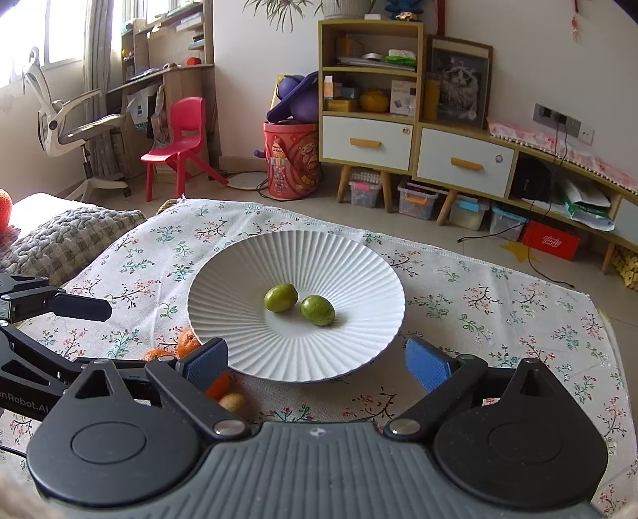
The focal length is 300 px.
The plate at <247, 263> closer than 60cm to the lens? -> Yes.
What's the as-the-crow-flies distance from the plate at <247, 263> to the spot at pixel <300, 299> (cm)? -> 7.3cm.
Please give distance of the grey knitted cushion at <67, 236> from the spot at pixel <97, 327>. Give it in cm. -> 22.4cm.
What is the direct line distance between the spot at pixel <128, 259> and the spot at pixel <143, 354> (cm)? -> 19.0cm.
